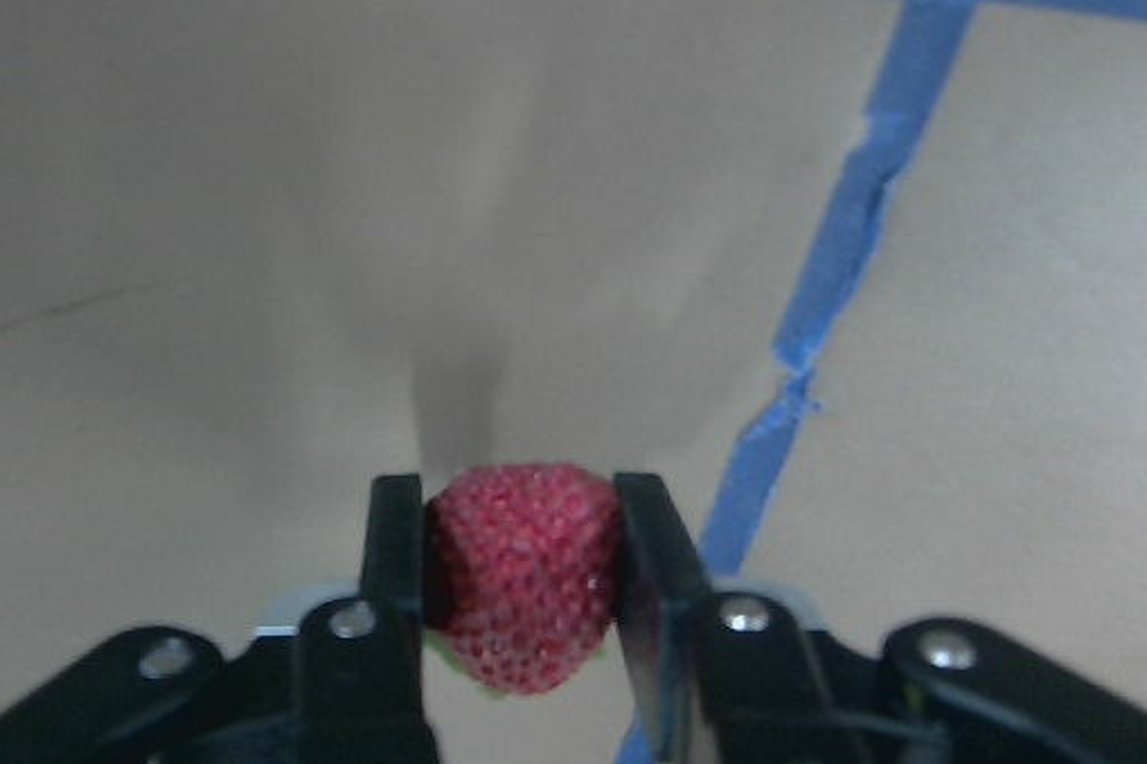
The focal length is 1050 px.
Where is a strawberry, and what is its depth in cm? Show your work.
Location: (523, 532)
Edges: (523, 465), (523, 693)
Span in pixels = 693 - 465 = 228 px
True span ≈ 3.0 cm
Depth = focal length · true span / span in pixels = 1050 · 3.0 / 228 = 13.8 cm
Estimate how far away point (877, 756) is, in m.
0.097
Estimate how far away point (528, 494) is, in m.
0.141
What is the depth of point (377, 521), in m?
0.139
